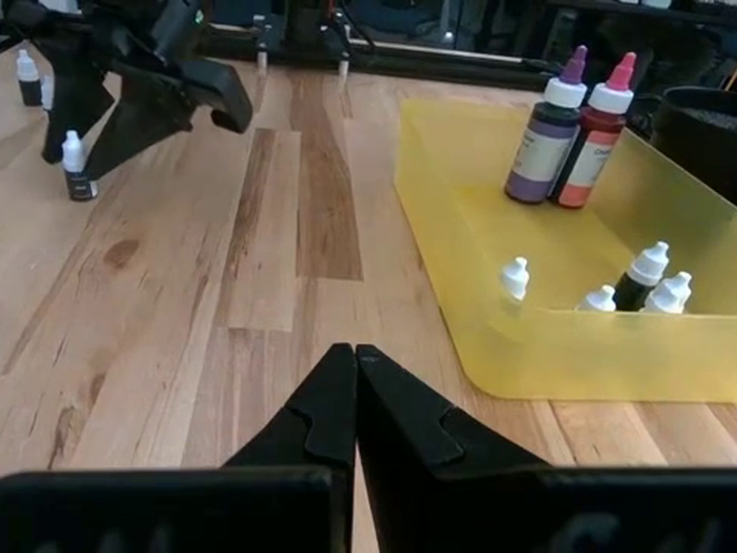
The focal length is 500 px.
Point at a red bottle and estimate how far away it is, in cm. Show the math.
Pixel: (601, 122)
Opposite edges: (581, 121), (616, 139)
Size in pixels = sqrt((616 - 581)^2 + (139 - 121)^2) = 39 px
Real size: about 3.1 cm
Depth = focal length * real size / size in pixels = 500 * 3.1 / 39 = 39.7 cm
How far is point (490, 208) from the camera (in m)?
0.413
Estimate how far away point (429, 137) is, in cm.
41.2
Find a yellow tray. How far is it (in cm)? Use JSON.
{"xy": [542, 352], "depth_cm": 22.9}
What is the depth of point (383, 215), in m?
0.388
